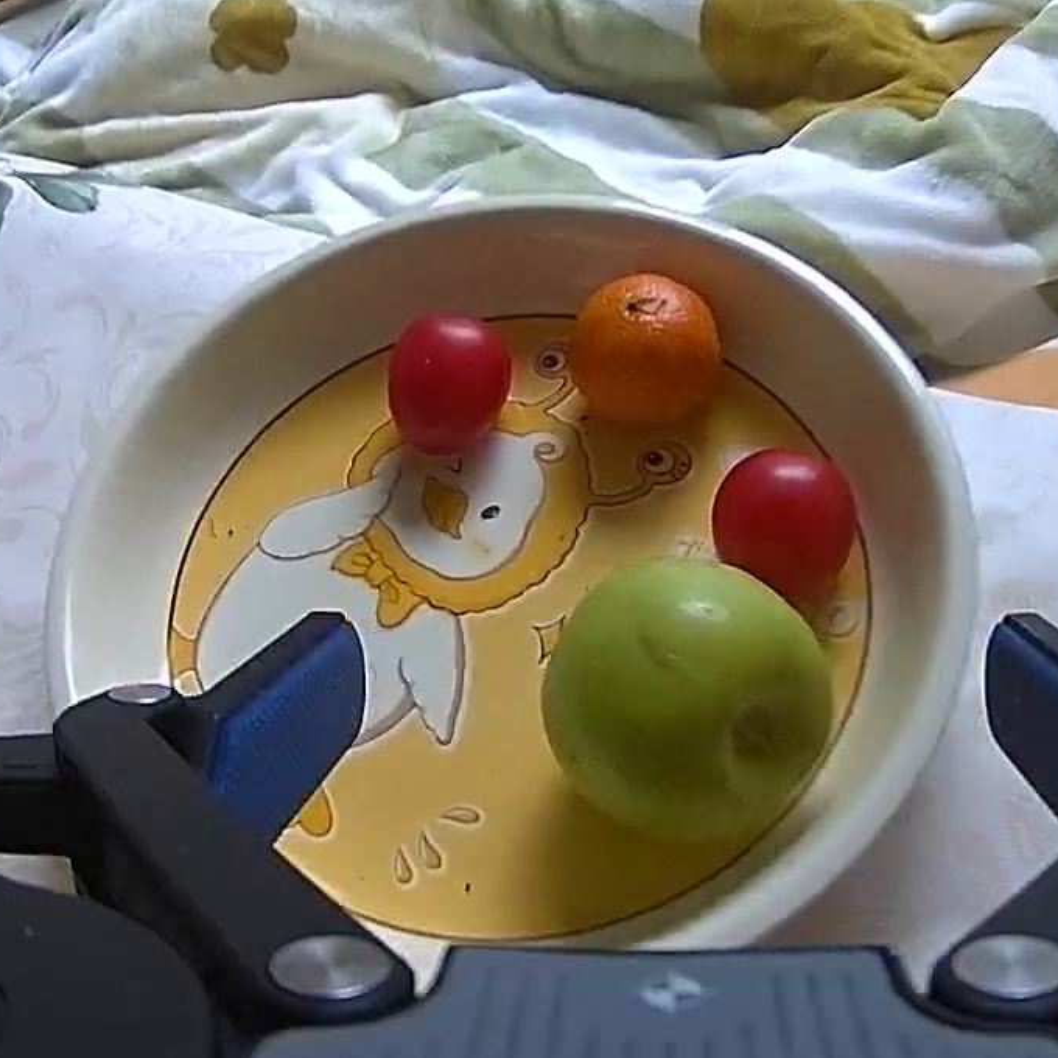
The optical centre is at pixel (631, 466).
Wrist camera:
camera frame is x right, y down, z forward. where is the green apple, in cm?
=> (0.4, 5.5, 18.7)
